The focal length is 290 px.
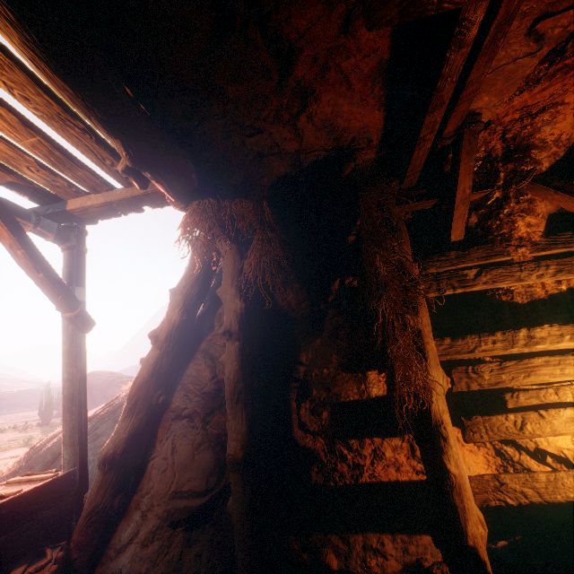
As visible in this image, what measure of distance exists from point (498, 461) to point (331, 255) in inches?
120

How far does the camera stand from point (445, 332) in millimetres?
3461

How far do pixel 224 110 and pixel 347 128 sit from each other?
1192 millimetres

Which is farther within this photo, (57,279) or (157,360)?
(57,279)

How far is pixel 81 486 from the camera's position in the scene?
12.3 feet

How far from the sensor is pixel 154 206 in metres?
4.14

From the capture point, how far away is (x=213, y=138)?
2.72m

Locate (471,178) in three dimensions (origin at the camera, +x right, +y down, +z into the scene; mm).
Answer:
(1918, -1125, 2986)

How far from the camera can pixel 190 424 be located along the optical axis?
350cm

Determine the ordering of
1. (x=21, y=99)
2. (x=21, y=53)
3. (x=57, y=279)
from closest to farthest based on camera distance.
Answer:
(x=21, y=53) → (x=21, y=99) → (x=57, y=279)

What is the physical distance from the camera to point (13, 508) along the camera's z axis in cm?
282

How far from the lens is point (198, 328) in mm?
4035

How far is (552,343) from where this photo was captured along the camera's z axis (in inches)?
115

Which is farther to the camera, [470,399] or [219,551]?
[470,399]

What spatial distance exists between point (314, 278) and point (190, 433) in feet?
7.95

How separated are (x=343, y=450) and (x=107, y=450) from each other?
2.75 metres

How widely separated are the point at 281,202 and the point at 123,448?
3.49 metres

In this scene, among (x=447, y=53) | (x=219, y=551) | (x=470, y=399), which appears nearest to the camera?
(x=447, y=53)

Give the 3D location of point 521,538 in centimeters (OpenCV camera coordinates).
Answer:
(246, 264, 302)

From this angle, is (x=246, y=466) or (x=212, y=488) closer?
(x=246, y=466)

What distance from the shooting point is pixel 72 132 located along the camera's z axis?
2.82 m

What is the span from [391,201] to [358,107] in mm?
1099

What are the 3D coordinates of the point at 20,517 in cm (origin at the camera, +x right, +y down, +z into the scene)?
(-268, 231, 288)
